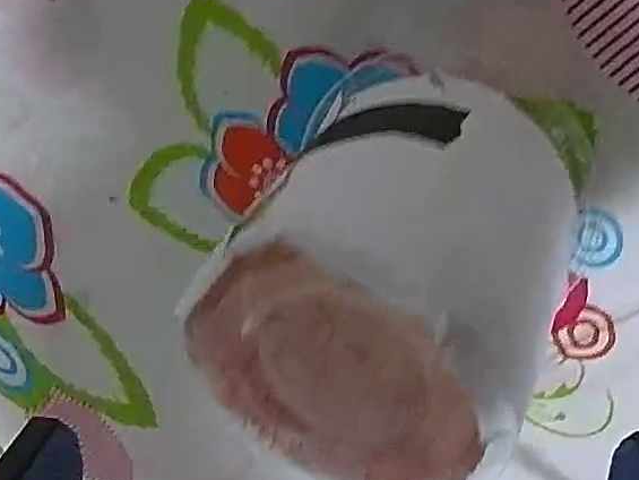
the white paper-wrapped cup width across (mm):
52
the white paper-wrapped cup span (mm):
81
